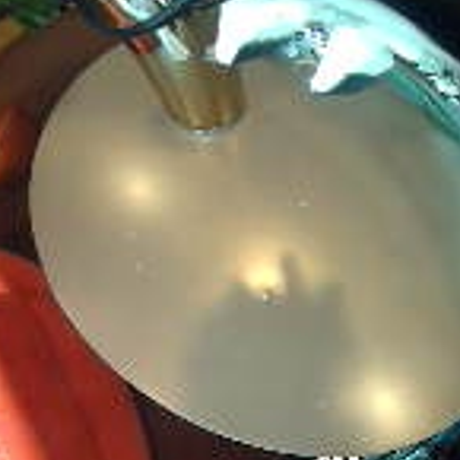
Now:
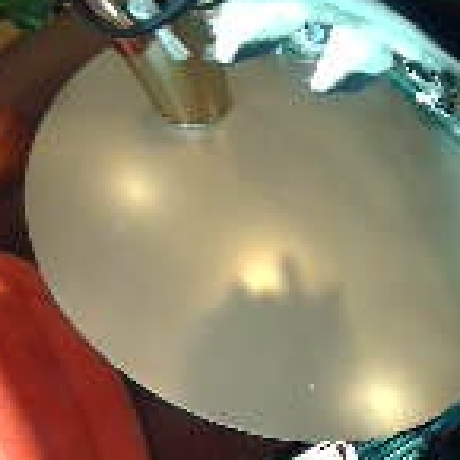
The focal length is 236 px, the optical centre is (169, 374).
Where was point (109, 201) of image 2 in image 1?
[114, 203]
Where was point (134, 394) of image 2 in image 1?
[134, 395]
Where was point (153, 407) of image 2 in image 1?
[153, 408]
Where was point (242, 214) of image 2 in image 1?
[253, 220]
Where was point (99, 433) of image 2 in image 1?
[101, 434]
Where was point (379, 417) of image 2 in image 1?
[383, 429]
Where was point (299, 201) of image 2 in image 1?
[312, 208]
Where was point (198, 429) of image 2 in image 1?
[199, 431]
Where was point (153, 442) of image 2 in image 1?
[155, 443]
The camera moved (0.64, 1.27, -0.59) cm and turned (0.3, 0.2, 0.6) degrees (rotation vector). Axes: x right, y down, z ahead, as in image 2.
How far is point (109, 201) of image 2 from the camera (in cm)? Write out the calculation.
In image 1: (114, 203)
Lens distortion: too large to triangulate
Depth by eye ~ 27.1 cm
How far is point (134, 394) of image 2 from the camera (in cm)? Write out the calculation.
In image 1: (134, 395)
Lens distortion: small
Without the rotation = (134, 395) rotated by (-0.3, -0.2, -0.6) degrees = (133, 397)
Shift in y = 397 - 394 = 3 px, too small to triangulate
Depth by eye ~ 113.3 cm
